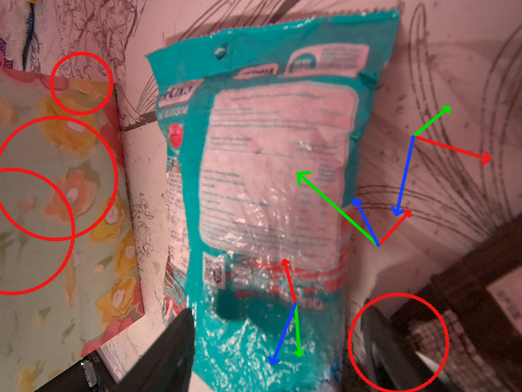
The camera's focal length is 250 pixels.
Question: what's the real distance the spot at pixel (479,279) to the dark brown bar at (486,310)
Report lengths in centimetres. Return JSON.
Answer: {"result_cm": 0.8}

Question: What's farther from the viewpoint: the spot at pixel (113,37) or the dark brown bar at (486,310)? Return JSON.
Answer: {"result": "spot at pixel (113,37)"}

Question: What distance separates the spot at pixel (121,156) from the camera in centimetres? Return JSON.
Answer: {"result_cm": 22.5}

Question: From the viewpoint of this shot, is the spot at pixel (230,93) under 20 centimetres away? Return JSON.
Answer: {"result": true}

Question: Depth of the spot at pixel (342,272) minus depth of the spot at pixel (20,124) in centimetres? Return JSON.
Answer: {"result_cm": -6.8}

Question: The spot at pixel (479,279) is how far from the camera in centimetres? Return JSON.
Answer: {"result_cm": 7.1}

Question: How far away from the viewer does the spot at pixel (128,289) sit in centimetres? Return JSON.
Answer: {"result_cm": 24.7}

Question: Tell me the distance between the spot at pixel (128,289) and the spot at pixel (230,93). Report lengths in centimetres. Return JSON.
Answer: {"result_cm": 21.8}

